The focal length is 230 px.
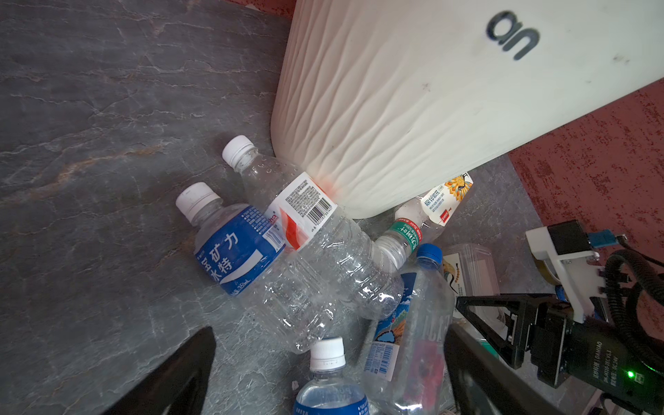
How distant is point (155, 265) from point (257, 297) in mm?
102

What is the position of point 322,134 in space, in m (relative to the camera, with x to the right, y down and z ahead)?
(-0.006, -0.059, 0.205)

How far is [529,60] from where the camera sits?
108 mm

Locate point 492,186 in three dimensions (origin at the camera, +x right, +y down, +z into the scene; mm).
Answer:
(356, -40, 510)

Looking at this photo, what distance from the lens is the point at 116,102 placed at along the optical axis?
24.1 centimetres

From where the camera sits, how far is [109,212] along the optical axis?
20.6 cm

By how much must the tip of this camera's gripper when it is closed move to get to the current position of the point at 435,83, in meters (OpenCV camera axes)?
(0.060, -0.114, 0.035)

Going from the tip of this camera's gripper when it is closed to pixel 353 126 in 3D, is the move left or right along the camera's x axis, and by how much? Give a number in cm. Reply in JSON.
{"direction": "right", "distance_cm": 1.9}

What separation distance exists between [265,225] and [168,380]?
0.139 m

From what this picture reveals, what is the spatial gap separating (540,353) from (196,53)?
1.615ft

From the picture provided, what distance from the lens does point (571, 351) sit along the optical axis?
0.709 feet

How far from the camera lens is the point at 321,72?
0.173m

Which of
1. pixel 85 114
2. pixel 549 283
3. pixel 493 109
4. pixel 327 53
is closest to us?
pixel 493 109

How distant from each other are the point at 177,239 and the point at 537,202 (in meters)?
0.791

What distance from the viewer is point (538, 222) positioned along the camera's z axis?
0.543 m

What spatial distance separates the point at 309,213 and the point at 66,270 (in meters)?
0.195

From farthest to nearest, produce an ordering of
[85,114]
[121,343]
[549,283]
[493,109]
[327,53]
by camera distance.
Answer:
[549,283], [85,114], [121,343], [327,53], [493,109]

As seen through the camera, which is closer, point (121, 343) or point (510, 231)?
point (121, 343)

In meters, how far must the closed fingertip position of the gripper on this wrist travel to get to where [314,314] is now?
0.105

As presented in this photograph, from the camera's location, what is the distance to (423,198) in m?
0.311

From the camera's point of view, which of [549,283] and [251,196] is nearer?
[251,196]

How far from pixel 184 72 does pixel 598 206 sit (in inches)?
32.33

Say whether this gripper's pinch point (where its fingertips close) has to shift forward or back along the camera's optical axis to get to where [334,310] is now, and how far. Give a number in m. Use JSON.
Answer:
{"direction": "forward", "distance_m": 0.111}

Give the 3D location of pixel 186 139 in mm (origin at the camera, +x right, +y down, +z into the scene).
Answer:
(-158, -68, 259)

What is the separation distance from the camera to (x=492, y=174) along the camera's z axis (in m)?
0.531

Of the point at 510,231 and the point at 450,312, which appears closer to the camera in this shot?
the point at 450,312

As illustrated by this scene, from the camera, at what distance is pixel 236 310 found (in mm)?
222
